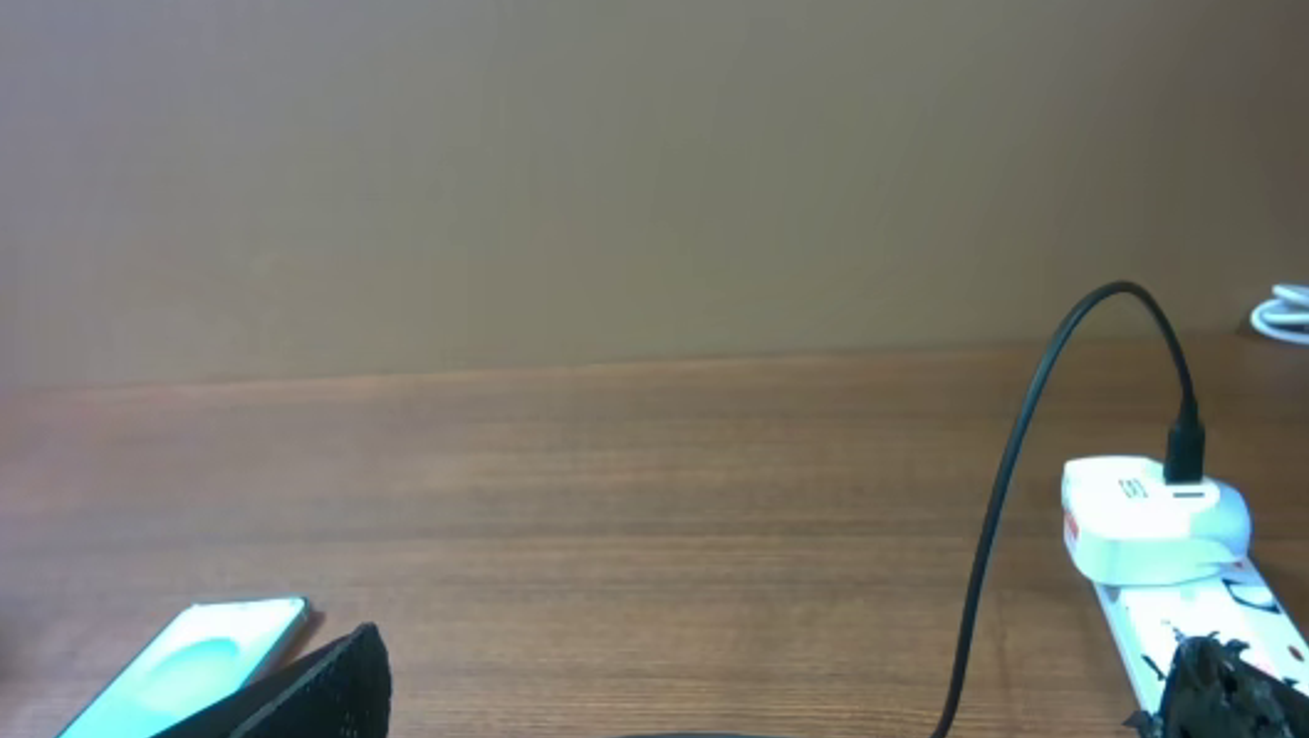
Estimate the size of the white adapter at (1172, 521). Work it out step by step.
Physical size ≈ 7.2 cm
Endpoints: (1065, 521), (1248, 521)
Apparent size = 1248 − 1065 = 183 px
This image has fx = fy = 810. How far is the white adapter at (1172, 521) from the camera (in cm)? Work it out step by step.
Distance from the camera = focal length × physical size ÷ apparent size = 810 × 7.2 ÷ 183 = 31.9 cm
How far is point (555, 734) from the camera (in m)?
0.31
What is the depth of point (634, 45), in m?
0.54
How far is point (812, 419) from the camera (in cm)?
52.3
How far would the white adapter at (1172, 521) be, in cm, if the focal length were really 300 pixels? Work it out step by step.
Distance from the camera = focal length × physical size ÷ apparent size = 300 × 7.2 ÷ 183 = 11.8 cm
